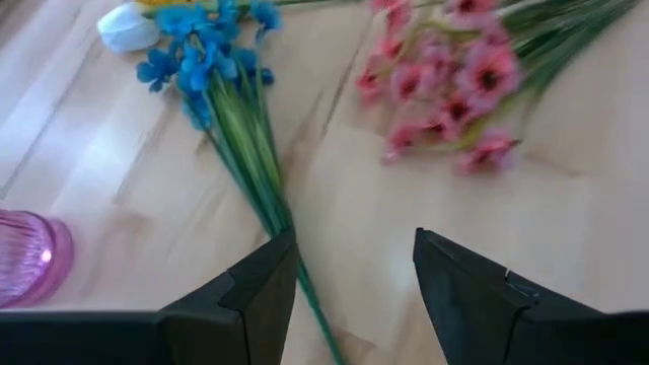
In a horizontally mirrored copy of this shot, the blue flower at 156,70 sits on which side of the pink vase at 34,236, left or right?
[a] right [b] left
[b]
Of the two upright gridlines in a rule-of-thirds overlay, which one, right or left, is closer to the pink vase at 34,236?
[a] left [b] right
[a]
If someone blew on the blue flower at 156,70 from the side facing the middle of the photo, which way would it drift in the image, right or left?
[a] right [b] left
[b]
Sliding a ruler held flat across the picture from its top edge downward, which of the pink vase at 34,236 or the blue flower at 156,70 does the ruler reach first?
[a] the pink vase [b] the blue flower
[b]
